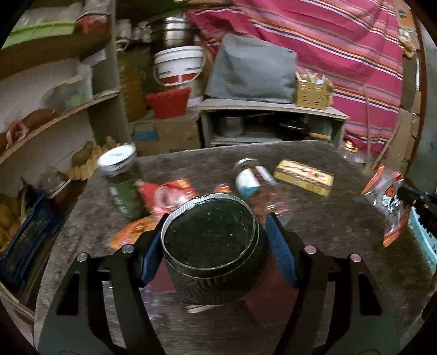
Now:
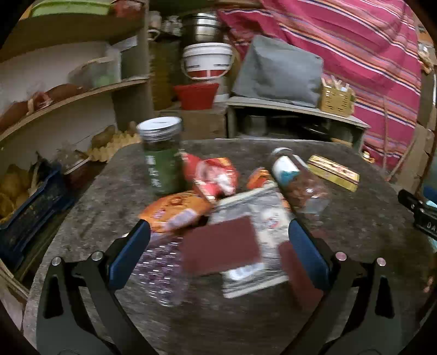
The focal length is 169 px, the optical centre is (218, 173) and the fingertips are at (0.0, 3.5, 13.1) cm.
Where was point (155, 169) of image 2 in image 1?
[119, 198]
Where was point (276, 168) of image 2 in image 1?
[238, 182]
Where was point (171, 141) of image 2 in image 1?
[127, 173]
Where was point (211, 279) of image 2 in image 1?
[174, 297]
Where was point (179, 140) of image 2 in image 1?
[137, 169]
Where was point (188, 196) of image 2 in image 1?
[150, 222]
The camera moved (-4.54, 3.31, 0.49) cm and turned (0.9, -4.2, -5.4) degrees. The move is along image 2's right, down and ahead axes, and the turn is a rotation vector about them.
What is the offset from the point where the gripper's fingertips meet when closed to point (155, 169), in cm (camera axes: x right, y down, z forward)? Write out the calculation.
Match in image 1: (119, 198)
Lens distortion: too large to triangulate
Depth ≈ 22.2 cm
Right of the camera ≈ -8.6 cm
Down from the camera ≈ -0.6 cm
Offset = (right, down, depth) - fingertips = (-8.6, -0.6, 22.2) - (0.0, 3.5, 13.1) = (-8.6, -4.1, 9.1) cm
Would the fingertips close on that exact spot? no
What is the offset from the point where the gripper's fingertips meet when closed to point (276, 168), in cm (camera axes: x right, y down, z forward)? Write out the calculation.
Match in image 1: (238, 182)
Lens distortion: too large to triangulate
Depth ≈ 28.4 cm
Right of the camera ≈ 10.1 cm
Down from the camera ≈ -1.0 cm
Offset = (right, down, depth) - fingertips = (10.1, -1.0, 28.4) - (0.0, 3.5, 13.1) = (10.1, -4.5, 15.3) cm
Would the fingertips close on that exact spot? no
